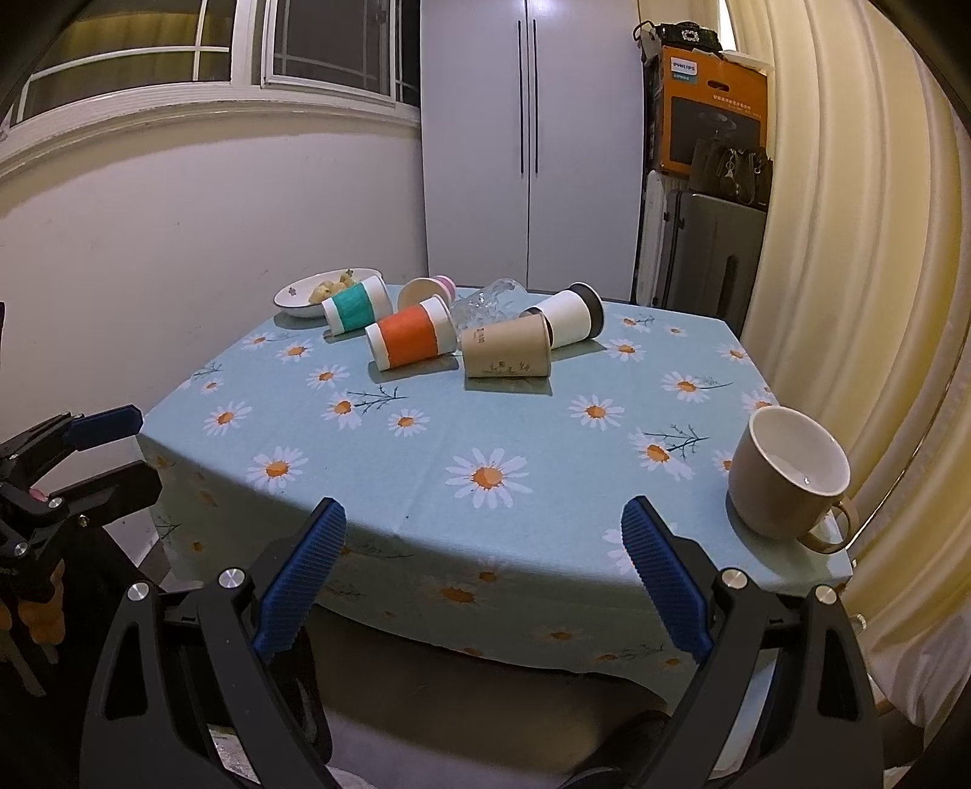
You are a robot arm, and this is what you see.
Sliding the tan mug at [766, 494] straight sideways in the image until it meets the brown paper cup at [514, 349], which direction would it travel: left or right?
left

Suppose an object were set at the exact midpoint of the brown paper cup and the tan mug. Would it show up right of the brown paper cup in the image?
yes

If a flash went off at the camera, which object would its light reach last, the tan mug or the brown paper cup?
the brown paper cup

